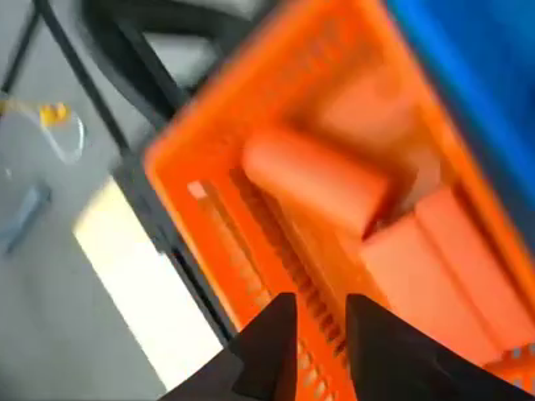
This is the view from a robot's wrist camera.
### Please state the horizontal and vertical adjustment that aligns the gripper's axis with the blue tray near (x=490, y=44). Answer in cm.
5.6 centimeters to the right and 6.9 centimeters up.

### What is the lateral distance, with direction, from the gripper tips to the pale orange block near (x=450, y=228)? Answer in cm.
4.4 centimeters to the right.

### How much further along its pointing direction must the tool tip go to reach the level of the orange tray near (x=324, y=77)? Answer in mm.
94 millimeters.

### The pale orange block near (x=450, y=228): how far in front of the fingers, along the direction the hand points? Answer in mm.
37 millimeters.

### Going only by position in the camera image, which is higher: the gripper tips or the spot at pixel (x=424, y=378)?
The gripper tips.

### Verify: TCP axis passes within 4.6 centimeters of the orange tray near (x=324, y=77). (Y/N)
N.

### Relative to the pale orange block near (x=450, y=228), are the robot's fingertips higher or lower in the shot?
Lower.

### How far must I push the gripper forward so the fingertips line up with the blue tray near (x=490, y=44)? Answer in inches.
2.1 inches.

